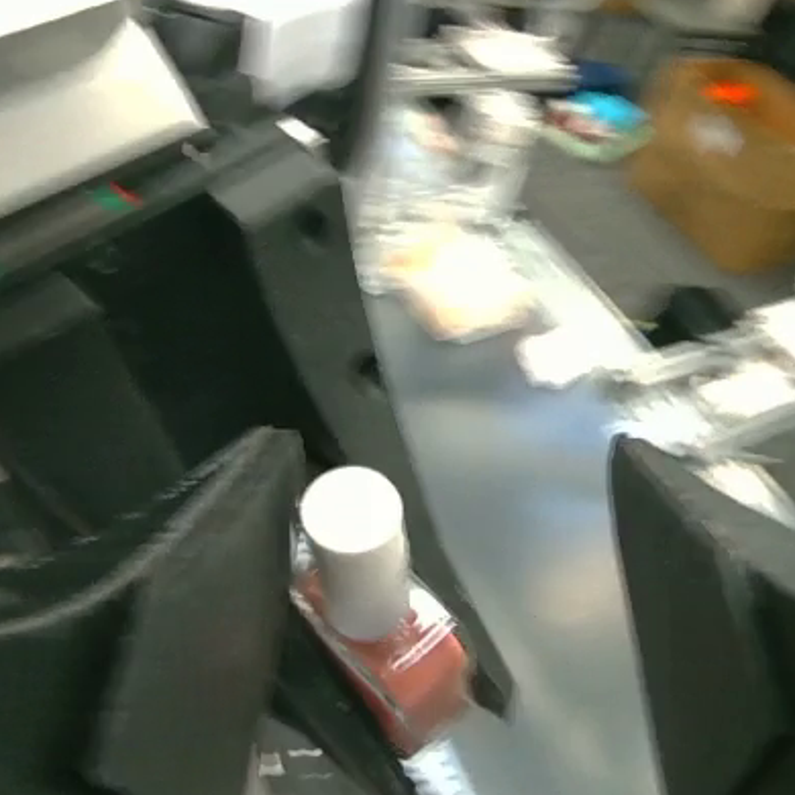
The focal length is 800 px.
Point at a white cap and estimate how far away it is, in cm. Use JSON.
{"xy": [353, 514], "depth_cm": 12.9}
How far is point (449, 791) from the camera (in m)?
0.569
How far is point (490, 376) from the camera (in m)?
0.892
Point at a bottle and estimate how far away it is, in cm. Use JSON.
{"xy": [384, 626], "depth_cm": 14.1}
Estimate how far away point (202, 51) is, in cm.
23.9
